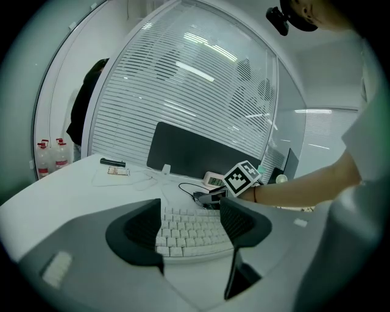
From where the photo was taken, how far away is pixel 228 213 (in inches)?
2.98

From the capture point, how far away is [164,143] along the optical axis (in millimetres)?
429

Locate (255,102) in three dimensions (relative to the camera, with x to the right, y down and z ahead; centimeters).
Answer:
(50.1, -43.3, 61.4)

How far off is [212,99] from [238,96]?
8.74 inches

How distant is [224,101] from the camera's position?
1.761 ft

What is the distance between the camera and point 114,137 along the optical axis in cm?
39.3

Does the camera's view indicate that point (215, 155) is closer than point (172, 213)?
No

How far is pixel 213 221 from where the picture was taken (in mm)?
219

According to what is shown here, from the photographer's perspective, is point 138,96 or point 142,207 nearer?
point 142,207

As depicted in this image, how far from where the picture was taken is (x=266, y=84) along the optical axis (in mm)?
622

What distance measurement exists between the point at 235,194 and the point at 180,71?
64.5cm

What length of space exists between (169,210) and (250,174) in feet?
0.752

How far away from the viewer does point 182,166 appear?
1.585 ft

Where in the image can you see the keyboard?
[182,240]

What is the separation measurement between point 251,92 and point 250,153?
49.6cm

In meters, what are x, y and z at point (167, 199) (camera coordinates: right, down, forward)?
(-0.091, 0.154, 0.290)

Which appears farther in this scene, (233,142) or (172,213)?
(233,142)

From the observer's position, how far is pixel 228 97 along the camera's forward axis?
53.8cm
